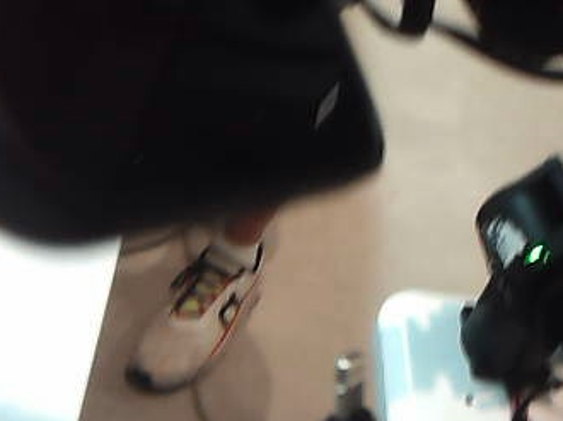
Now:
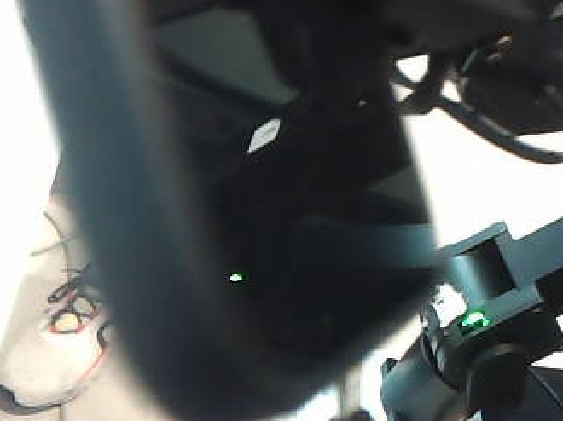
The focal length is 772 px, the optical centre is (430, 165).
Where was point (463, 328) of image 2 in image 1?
[525, 263]
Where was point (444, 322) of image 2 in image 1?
[507, 261]
